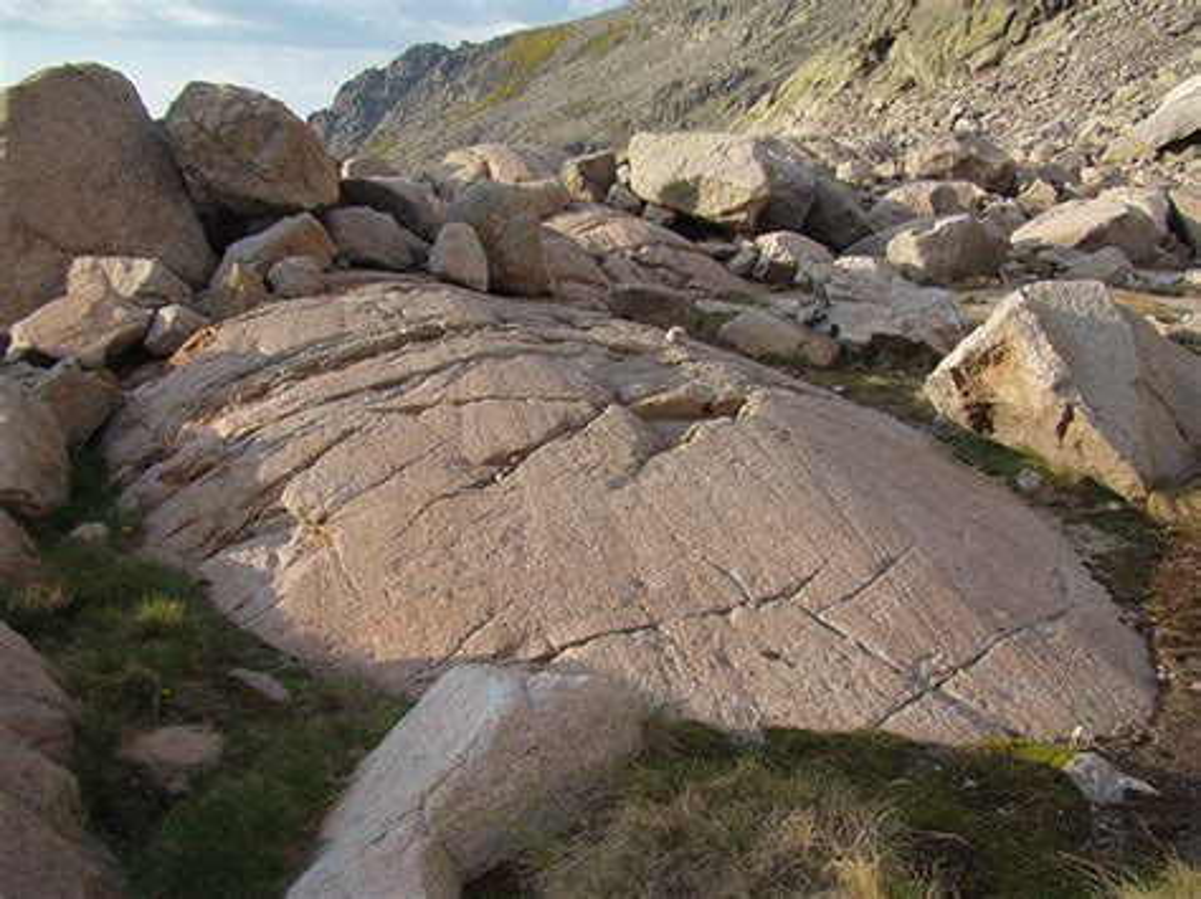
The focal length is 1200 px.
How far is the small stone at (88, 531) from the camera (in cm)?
1090.6
